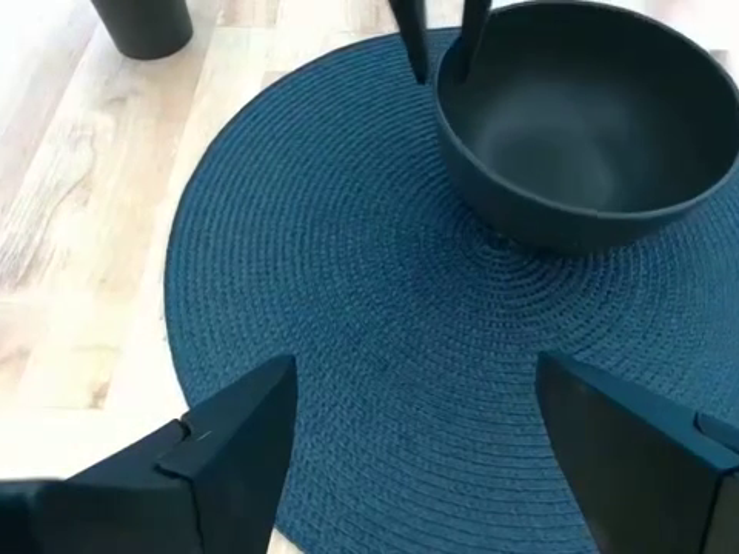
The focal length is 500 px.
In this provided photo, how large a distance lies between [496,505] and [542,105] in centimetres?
22.9

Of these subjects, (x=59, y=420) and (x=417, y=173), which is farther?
(x=417, y=173)

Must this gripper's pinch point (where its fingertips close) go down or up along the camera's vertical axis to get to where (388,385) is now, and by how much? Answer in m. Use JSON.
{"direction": "down", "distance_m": 0.034}

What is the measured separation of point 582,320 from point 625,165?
99 mm

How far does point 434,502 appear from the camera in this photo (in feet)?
0.729

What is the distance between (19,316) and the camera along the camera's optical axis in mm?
270

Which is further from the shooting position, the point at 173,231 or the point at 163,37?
the point at 163,37

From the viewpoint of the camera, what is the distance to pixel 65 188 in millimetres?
314

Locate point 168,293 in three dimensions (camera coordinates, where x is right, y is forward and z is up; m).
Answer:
(-0.111, 0.275, -0.009)

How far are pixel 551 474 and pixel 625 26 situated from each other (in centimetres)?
23.7

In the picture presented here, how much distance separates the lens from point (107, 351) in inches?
10.25

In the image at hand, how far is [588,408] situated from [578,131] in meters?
0.262

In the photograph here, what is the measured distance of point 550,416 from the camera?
10.0cm

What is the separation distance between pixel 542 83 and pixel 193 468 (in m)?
0.306

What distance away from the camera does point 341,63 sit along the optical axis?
0.365m

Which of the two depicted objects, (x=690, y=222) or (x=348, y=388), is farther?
(x=690, y=222)

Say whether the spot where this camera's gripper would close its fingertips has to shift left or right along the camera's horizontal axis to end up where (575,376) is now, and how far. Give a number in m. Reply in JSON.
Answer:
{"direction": "right", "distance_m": 0.028}

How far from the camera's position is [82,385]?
251mm

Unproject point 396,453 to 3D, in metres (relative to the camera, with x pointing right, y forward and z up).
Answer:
(0.013, 0.233, -0.083)

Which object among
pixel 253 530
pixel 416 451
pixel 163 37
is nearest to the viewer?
pixel 253 530

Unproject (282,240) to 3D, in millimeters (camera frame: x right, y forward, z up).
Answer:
(-51, 291, 21)

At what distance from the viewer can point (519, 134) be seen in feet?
1.007

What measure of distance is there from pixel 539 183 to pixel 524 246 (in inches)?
1.67

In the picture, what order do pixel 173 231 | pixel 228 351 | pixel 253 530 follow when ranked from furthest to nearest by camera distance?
pixel 173 231, pixel 228 351, pixel 253 530

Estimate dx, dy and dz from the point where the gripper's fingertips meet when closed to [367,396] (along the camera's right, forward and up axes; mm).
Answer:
(-11, 137, -39)

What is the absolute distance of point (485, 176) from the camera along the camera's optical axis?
0.221 meters

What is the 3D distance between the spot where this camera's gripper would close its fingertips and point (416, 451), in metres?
0.139
